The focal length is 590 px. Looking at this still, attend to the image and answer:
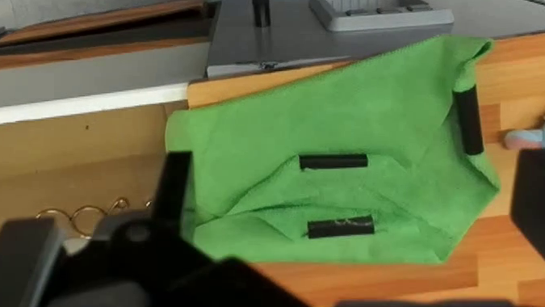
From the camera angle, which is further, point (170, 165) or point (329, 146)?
point (329, 146)

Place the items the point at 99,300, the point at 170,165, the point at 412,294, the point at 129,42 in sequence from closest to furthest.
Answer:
the point at 99,300 → the point at 170,165 → the point at 412,294 → the point at 129,42

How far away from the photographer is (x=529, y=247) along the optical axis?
49.8 cm

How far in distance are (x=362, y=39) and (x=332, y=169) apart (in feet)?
0.394

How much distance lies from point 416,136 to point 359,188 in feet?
0.192

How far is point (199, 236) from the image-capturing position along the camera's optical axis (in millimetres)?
464

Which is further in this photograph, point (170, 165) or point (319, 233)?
point (319, 233)

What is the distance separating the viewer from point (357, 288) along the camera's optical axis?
1.674 feet

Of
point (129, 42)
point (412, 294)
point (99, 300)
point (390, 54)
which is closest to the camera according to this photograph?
point (99, 300)

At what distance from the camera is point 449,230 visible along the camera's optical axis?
46.8 centimetres

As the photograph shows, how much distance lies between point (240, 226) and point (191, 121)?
0.091 meters

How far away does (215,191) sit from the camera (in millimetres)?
457

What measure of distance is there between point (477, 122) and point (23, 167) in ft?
1.307

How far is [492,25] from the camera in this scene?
0.475 m

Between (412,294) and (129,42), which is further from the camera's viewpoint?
(129,42)

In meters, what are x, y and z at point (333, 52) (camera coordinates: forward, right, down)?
(0.457, 0.048, -0.079)

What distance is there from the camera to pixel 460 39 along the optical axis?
420 millimetres

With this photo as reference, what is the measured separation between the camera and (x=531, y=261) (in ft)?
1.649

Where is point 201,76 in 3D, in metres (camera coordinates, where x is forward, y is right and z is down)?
(0.456, -0.055, -0.060)

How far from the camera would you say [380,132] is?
1.450 feet

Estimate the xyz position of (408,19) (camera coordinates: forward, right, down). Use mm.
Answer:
(531, 123, -121)

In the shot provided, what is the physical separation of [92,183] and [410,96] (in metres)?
0.305

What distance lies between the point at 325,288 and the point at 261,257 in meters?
0.073
